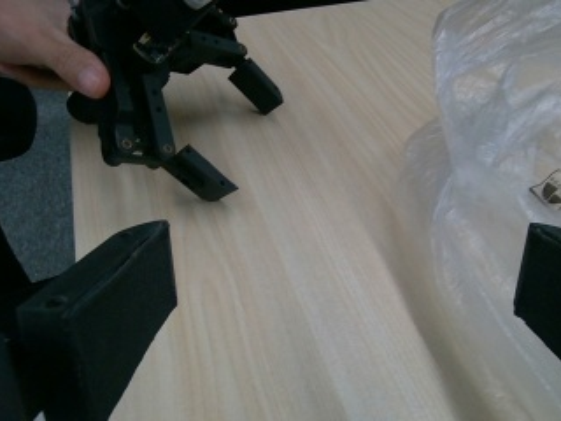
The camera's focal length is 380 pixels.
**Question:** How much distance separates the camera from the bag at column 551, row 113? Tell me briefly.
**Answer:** About 26.5 cm from the camera.

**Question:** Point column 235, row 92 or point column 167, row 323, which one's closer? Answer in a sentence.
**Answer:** Point column 167, row 323 is nearer the lens.

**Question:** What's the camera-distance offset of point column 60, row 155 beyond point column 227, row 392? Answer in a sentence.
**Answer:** It's 95.3 cm farther away.

